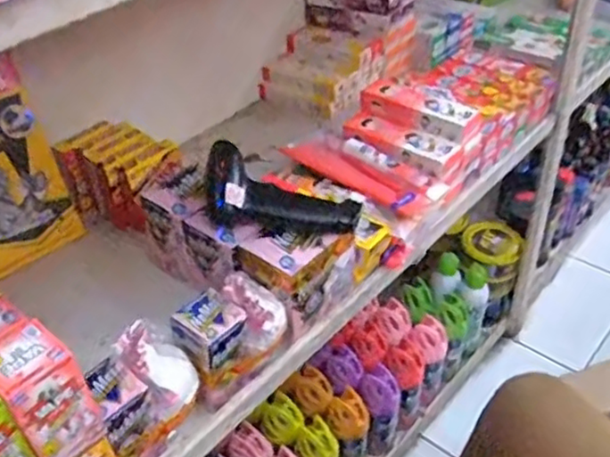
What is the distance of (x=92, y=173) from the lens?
2.699 ft

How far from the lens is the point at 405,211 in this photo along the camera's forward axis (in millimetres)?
709

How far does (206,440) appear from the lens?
594mm

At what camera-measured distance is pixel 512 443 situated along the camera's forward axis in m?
0.572

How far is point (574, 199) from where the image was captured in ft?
4.337

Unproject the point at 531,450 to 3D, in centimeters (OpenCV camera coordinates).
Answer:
(19.7, 19.4, 56.0)

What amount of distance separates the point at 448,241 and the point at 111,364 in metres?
0.757

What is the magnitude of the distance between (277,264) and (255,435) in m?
0.399

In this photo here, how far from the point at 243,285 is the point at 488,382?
762 millimetres

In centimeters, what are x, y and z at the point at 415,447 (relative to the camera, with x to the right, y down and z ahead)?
(18.6, 37.0, 107.4)

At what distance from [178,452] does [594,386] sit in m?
0.754

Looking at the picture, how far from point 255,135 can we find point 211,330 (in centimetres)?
48.8

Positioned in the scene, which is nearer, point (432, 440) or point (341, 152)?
point (341, 152)

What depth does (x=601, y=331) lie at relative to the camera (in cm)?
139.6

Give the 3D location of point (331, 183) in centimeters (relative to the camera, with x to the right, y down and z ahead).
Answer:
(3.1, -5.3, 76.0)

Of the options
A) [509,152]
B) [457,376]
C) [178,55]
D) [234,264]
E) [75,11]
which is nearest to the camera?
[75,11]

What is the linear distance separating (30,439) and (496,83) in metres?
0.768

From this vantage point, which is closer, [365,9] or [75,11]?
[75,11]

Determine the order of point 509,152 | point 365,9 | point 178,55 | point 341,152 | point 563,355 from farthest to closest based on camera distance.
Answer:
point 178,55 > point 563,355 > point 365,9 > point 509,152 > point 341,152

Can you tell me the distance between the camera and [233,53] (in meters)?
1.838

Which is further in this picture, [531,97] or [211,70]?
[211,70]

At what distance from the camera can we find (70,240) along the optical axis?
77.6cm

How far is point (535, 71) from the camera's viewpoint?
0.944 metres
